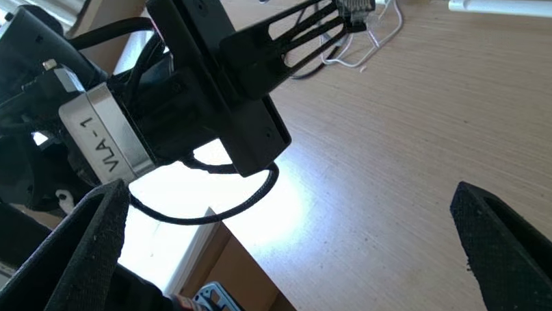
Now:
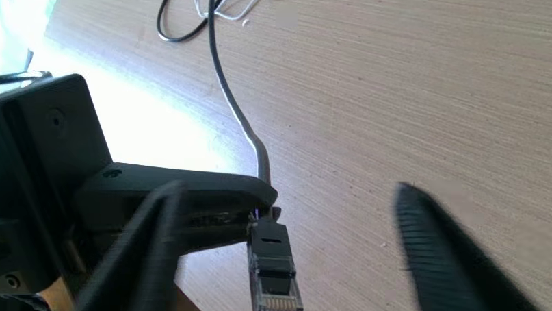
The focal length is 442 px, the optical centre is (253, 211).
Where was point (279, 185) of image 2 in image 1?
[383, 211]
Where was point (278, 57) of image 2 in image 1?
[390, 100]
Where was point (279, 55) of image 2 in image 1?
[392, 99]
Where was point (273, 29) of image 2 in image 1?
[388, 76]
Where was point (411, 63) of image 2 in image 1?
[515, 109]
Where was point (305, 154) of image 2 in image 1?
[409, 186]
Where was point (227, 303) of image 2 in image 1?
out of view
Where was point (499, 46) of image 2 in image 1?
out of view
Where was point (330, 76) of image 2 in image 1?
[437, 118]
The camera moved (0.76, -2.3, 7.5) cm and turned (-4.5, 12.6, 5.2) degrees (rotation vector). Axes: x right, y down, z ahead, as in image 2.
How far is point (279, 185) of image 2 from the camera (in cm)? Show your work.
Same point in image 1: (383, 211)
Lens distortion: small
Corrected for the turn = (383, 211) rotated by (4.5, -12.6, -5.2) degrees = (281, 170)
Disparity in y = 170 - 185 = -15 px
Pixels from centre = 170 - 211 = -41 px
Depth = (focal length * move down - pixels from centre * move ahead) / disparity = (442 * (-2.3) - (-41) * 7.5) / (-15) = (-1016.6 - (-307.5)) / (-15) = -709.1 / (-15) = 47.3 cm
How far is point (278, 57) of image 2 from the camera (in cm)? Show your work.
Same point in image 1: (390, 100)
Lens distortion: small
Corrected for the turn = (390, 100) rotated by (4.5, -12.6, -5.2) degrees = (279, 60)
Disparity in y = 60 - 57 = 3 px, too small to triangulate
Depth: about 50.6 cm
